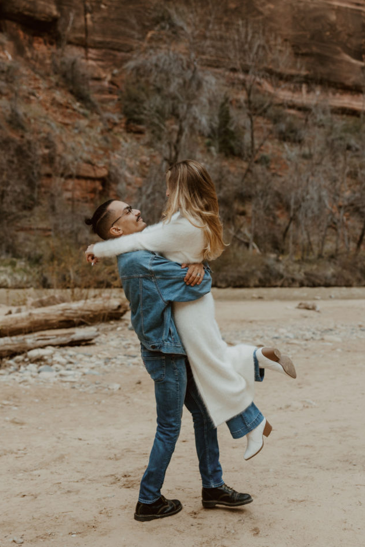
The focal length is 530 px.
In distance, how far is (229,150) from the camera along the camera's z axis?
33185 millimetres

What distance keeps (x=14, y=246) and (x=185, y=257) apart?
68.5 feet

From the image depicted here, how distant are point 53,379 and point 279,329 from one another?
16.0 feet

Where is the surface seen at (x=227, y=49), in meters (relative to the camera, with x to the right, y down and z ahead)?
(2.62, -13.00, 30.38)

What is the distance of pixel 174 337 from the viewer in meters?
2.46

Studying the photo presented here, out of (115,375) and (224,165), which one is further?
(224,165)

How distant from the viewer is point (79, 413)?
16.2 feet

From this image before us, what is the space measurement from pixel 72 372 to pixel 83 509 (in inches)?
138

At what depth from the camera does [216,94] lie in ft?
81.1

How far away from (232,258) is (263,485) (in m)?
17.8

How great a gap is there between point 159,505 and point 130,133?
29.2m

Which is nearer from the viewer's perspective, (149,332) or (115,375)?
(149,332)

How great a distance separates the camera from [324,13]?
35.9m

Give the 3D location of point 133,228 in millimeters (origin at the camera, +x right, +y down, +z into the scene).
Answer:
(-239, -222, 2579)

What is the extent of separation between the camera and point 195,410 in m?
2.66

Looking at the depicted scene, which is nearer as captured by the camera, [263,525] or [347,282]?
[263,525]

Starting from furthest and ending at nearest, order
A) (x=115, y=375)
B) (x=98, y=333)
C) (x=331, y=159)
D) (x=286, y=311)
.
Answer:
(x=331, y=159) → (x=286, y=311) → (x=98, y=333) → (x=115, y=375)

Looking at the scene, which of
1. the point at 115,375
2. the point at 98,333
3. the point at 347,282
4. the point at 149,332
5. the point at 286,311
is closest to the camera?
the point at 149,332

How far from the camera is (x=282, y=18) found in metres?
34.4

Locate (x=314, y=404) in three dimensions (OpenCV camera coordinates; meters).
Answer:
(1.24, 1.23, 5.00)

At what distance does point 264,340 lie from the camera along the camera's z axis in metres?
8.48

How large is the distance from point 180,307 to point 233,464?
1.52m

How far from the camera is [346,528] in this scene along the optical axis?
245 centimetres
